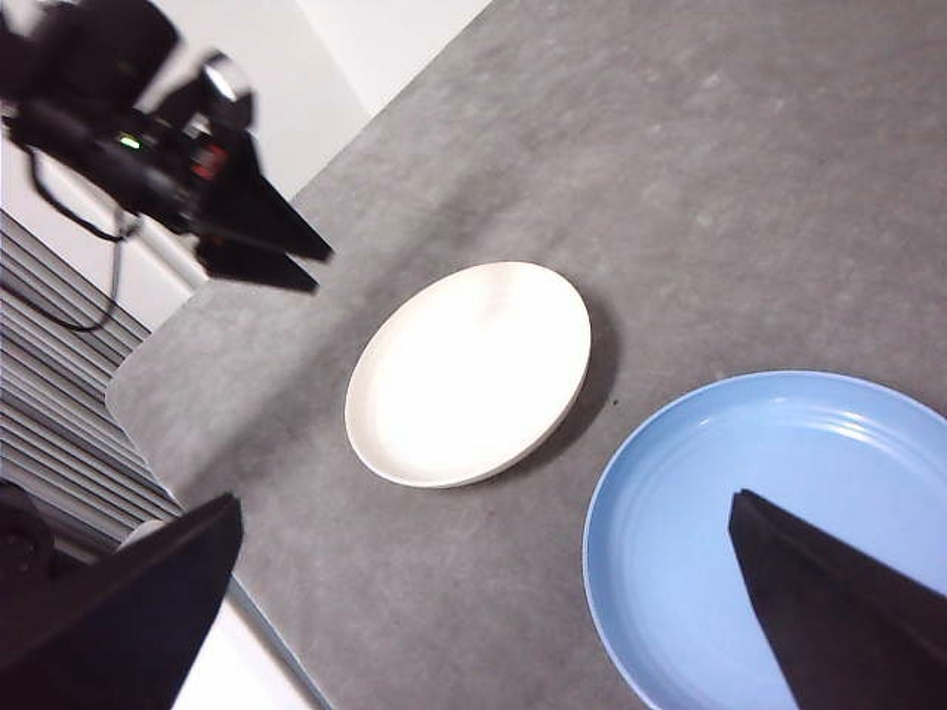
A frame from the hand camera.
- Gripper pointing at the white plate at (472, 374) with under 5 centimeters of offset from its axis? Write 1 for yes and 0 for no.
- 0
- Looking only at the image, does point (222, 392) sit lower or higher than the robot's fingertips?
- higher
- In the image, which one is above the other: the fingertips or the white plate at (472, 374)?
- the white plate at (472, 374)
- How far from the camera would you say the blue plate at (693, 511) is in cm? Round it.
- around 37 centimeters
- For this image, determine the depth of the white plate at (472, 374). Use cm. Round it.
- around 50 centimeters
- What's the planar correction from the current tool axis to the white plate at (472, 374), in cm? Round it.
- left by 1 centimeter; down by 13 centimeters
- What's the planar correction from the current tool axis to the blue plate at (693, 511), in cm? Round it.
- right by 11 centimeters; down by 14 centimeters
